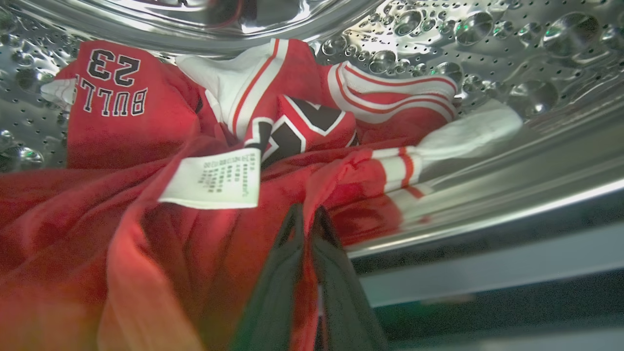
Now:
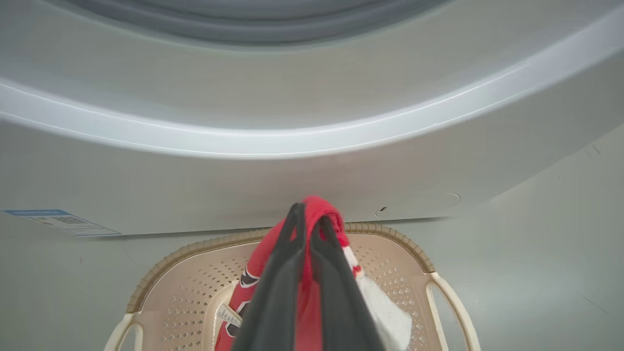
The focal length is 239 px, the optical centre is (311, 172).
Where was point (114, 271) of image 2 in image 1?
out of view
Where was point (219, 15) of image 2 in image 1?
out of view
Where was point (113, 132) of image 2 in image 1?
out of view
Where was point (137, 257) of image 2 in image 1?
out of view
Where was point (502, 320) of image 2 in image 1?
out of view
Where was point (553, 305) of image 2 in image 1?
out of view
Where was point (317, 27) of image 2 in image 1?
out of view
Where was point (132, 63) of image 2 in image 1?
out of view
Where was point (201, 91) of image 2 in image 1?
out of view
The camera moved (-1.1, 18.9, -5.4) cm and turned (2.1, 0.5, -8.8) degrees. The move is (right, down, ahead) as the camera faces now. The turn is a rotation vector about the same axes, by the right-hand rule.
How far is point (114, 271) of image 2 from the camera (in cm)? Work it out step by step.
Match in image 1: out of view, so can't triangulate
Depth by eye ≈ 30.4 cm
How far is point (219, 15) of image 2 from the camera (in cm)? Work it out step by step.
Match in image 1: out of view, so can't triangulate
Depth by eye ≈ 10.2 cm
